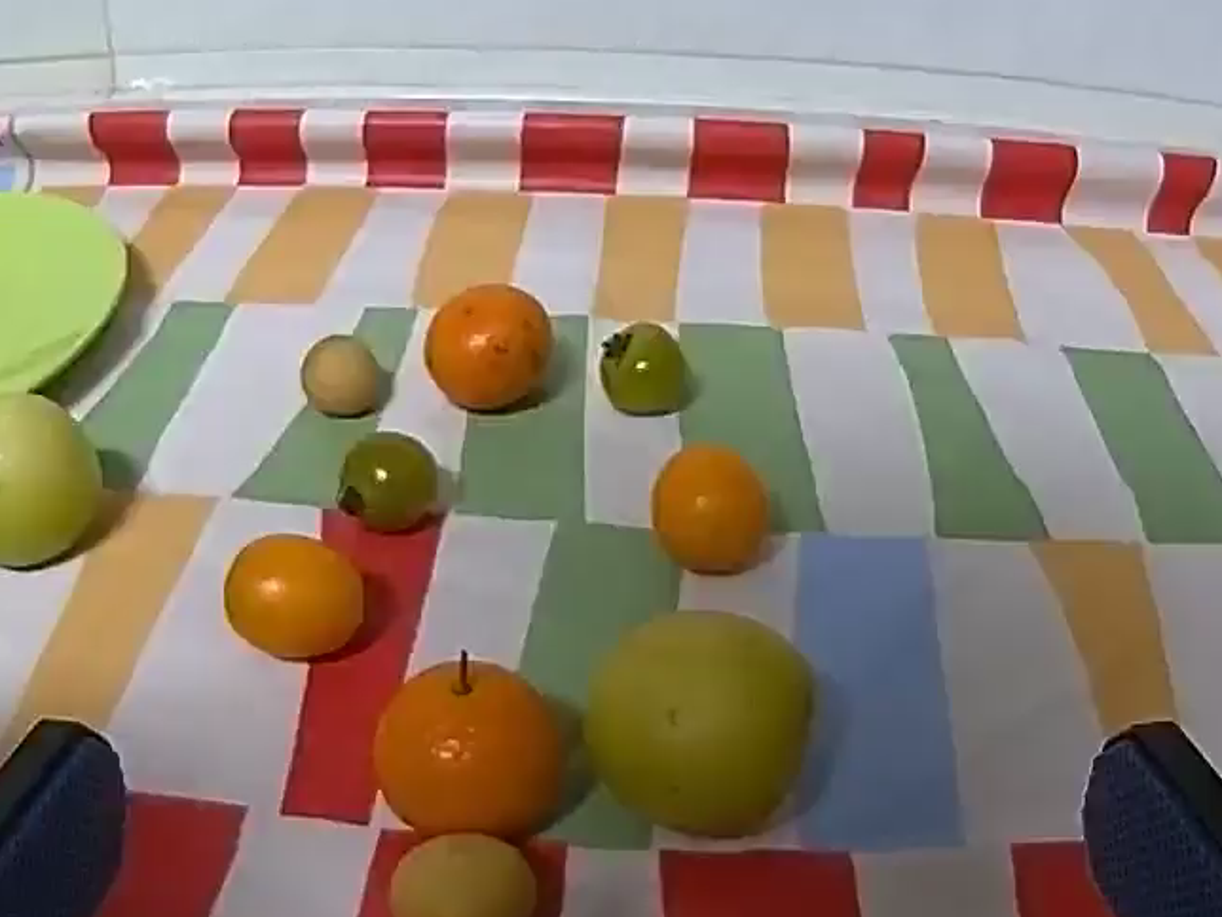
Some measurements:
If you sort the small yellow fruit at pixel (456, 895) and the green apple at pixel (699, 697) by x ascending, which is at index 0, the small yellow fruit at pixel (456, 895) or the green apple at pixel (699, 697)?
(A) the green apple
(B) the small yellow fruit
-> (B)
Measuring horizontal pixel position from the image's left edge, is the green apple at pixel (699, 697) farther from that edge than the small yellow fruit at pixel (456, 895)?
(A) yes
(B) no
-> (A)
